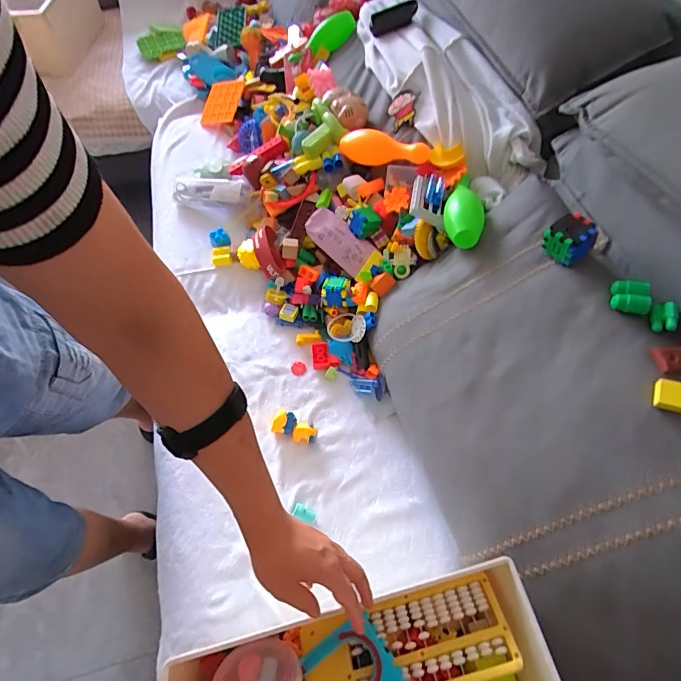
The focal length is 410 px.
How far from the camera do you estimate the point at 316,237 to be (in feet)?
2.77

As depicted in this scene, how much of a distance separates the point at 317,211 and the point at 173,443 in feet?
2.02

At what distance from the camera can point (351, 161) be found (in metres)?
0.85

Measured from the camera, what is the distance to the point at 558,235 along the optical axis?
0.58 meters

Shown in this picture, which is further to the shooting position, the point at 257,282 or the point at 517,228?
the point at 257,282

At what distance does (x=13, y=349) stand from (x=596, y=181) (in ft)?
2.69

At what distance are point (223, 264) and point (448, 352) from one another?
0.54 m

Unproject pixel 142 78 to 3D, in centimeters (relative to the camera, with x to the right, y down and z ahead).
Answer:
(-61.1, -80.7, 126.3)

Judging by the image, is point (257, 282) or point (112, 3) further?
point (112, 3)

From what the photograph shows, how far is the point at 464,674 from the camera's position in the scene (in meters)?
0.46

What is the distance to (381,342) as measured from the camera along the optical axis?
73.5cm

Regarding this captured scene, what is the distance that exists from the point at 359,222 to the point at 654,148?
45.8cm

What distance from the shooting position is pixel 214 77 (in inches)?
47.61

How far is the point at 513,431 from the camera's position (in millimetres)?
544

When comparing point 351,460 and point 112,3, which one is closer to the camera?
point 351,460

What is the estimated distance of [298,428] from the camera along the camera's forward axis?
2.307ft

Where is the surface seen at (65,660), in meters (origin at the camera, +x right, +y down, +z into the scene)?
(-0.596, 0.694, 0.888)

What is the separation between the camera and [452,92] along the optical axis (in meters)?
0.83

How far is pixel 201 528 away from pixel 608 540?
1.814 ft

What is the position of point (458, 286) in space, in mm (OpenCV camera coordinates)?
(195, -88, 673)

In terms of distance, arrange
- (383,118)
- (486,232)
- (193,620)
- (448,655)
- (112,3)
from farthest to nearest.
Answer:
(112,3) → (383,118) → (486,232) → (193,620) → (448,655)

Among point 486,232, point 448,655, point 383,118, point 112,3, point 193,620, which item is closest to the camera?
point 448,655

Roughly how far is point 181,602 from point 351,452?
33.5 cm
